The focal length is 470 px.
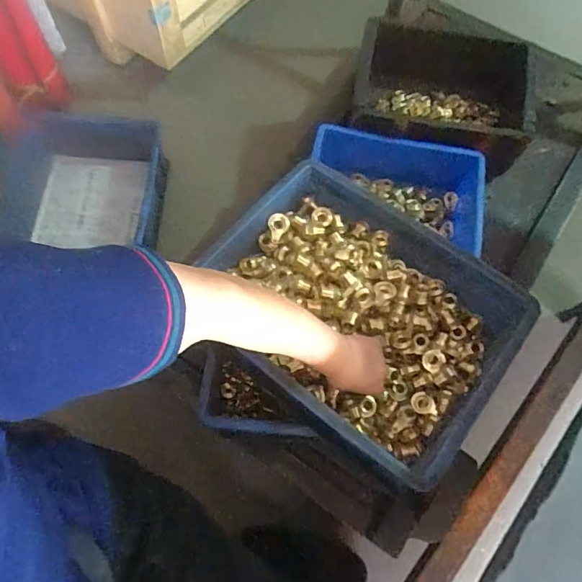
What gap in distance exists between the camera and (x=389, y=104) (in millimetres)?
1090

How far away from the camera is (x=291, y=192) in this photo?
72.8 centimetres

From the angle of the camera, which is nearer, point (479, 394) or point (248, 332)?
point (248, 332)

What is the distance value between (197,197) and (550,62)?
105.1 centimetres

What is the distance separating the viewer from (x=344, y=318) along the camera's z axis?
66.4 centimetres

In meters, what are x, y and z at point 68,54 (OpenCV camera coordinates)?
(-0.642, -0.684, 1.355)

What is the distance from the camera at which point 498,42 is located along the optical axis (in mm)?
1054

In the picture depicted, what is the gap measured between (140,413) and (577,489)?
2.180 ft

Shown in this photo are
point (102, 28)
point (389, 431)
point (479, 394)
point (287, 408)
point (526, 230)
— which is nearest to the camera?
point (479, 394)

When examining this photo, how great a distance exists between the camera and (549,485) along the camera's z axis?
1.251ft

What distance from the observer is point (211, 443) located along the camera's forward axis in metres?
0.837

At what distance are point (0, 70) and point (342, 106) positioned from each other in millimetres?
831

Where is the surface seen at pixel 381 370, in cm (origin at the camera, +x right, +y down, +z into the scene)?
(11.6, 10.2, 60.3)

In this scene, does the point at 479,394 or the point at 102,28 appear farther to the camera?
the point at 102,28

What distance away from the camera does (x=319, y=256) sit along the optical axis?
68.8 centimetres

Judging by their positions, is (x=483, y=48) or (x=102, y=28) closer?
(x=483, y=48)

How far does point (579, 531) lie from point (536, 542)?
3.7 centimetres

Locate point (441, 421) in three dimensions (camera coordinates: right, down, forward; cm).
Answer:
(20.4, 17.7, 63.6)

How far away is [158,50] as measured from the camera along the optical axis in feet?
3.851

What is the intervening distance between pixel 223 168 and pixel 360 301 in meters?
0.985

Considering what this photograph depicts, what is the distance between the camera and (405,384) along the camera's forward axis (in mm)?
691

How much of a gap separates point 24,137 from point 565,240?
1.453 meters

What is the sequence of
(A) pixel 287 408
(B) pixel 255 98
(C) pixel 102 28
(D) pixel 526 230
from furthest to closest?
(B) pixel 255 98, (C) pixel 102 28, (D) pixel 526 230, (A) pixel 287 408
